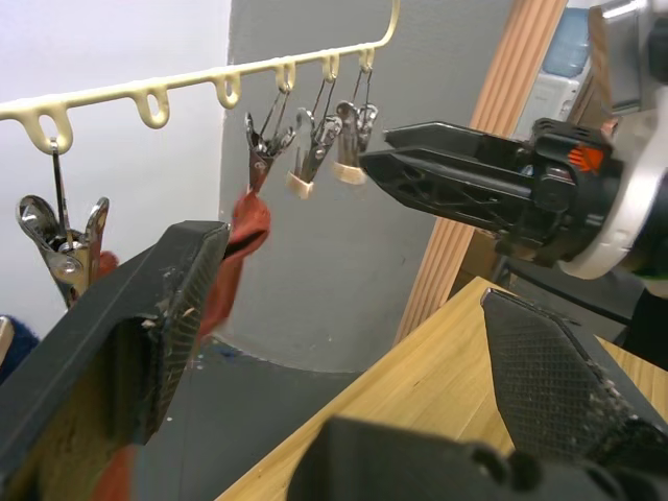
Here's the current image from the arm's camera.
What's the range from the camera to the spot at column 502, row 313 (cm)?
Approx. 10.1 centimeters.

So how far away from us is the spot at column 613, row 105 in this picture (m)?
Approx. 0.142 meters.

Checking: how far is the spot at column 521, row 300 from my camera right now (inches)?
Approx. 3.8 inches.

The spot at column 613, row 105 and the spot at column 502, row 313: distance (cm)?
Approx. 9.6 centimeters.

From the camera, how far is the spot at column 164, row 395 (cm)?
Approx. 7.1 centimeters.

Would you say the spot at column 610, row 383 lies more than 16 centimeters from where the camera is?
No.

